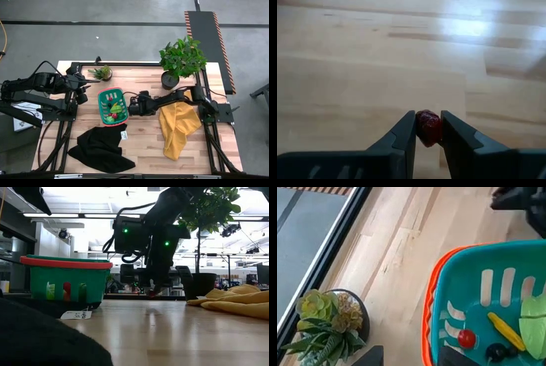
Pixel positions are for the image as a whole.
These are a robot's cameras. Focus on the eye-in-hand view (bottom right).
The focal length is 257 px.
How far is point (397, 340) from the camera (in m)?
0.39
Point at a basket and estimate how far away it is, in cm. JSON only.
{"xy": [448, 288], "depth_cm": 32.6}
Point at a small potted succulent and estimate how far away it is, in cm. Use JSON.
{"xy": [327, 320], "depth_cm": 32.4}
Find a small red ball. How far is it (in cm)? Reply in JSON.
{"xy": [467, 337], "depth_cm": 33.9}
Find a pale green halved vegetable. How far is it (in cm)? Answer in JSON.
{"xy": [542, 324], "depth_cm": 29.9}
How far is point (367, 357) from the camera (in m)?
0.09
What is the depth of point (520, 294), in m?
0.35
